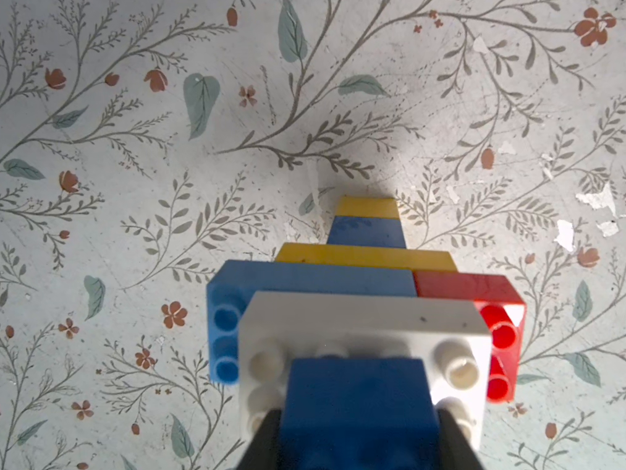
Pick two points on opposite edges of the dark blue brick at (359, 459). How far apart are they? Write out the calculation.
Actual size ~ 3.0 cm
Opposite edges: (280, 459), (437, 459)
Size in pixels = 437 - 280 = 157 px
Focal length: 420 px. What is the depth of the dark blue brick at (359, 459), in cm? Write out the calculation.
Distance = focal length * actual size / size in pixels = 420 * 3.0 / 157 = 8.0 cm
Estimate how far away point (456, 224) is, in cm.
23.6
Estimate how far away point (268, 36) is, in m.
0.218
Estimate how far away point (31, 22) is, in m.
0.220
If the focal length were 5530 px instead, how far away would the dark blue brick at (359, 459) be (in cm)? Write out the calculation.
Distance = focal length * actual size / size in pixels = 5530 * 3.0 / 157 = 105.7 cm
